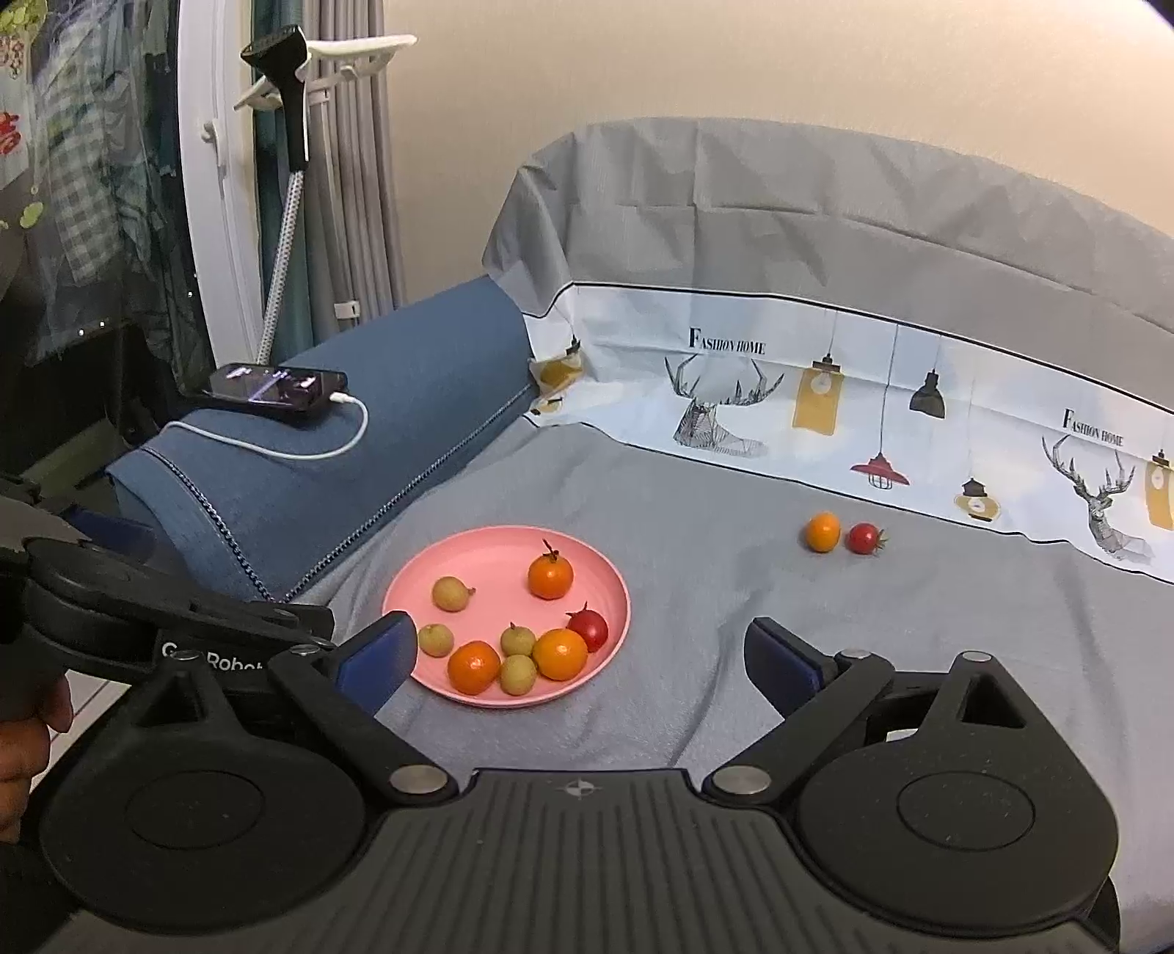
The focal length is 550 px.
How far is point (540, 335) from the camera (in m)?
0.741
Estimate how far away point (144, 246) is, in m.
1.131
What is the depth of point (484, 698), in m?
0.369
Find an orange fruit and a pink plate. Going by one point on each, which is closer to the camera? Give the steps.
Orange fruit: pixel (560, 650), depth ≈ 37.8 cm
Pink plate: pixel (491, 558), depth ≈ 49.4 cm
Compare the depths: 37.8 < 49.4
Closer to the camera: orange fruit
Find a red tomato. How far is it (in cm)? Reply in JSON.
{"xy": [866, 538], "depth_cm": 49.7}
